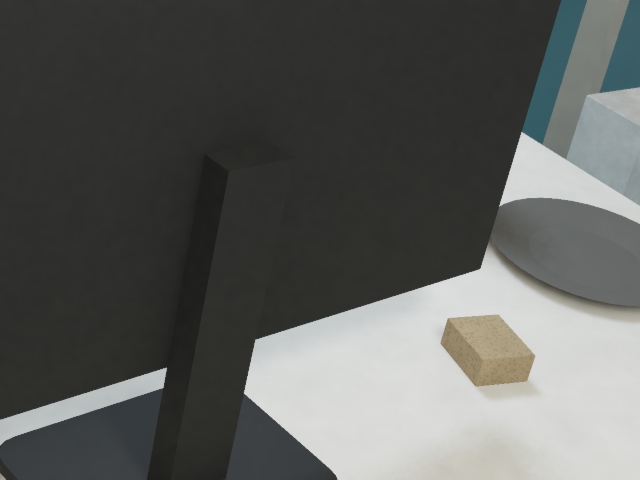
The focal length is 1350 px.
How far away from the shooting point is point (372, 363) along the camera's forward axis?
3.941 feet

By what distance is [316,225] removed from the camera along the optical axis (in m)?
0.97

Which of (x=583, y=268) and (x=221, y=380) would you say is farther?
(x=583, y=268)

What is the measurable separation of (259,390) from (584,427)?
290 millimetres

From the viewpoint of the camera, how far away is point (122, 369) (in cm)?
90.9

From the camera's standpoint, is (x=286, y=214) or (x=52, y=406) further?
(x=52, y=406)

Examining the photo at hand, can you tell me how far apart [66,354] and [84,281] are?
5.4cm

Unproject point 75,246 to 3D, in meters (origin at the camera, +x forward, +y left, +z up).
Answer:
(0.824, 0.150, -0.004)

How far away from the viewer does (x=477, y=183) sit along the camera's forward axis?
109.0 centimetres

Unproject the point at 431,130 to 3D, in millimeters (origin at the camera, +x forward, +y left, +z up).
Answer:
(1012, -84, 82)

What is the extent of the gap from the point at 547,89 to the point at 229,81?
12.268 ft

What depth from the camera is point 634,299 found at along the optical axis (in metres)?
1.38

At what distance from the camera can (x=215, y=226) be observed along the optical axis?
0.86m

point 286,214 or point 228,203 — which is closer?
point 228,203

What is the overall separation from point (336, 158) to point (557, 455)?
35.6cm

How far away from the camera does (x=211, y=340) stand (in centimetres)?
91.5

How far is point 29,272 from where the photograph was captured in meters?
0.81

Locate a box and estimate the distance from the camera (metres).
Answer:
(487,350), 1.202 metres
